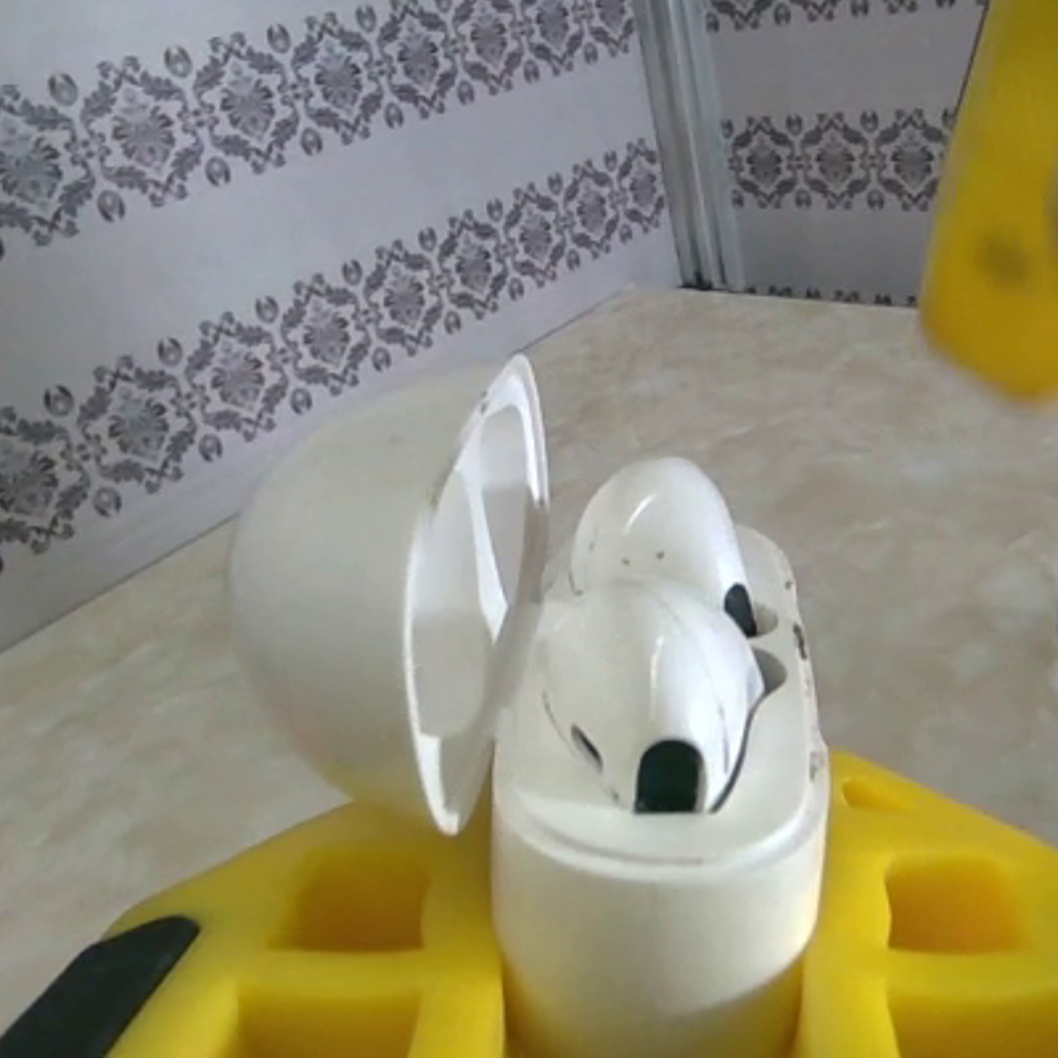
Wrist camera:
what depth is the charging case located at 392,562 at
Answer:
0.06 m.
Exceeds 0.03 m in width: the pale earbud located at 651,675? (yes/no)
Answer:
No.
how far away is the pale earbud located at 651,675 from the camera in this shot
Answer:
0.06 m.
